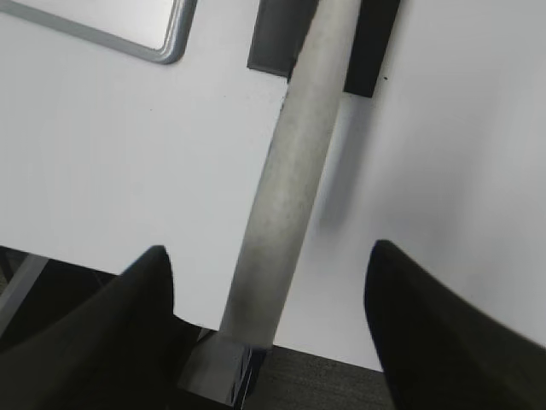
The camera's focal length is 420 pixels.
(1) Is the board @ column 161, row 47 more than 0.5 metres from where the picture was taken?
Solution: No
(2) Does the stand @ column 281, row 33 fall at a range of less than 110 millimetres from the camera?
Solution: No
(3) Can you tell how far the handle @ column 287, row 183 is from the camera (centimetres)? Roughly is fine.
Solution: 12 centimetres
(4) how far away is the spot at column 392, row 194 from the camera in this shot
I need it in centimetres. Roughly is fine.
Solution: 27 centimetres
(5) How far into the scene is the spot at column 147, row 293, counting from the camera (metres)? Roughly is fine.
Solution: 0.10 metres
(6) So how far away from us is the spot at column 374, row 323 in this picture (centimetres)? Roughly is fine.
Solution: 11 centimetres
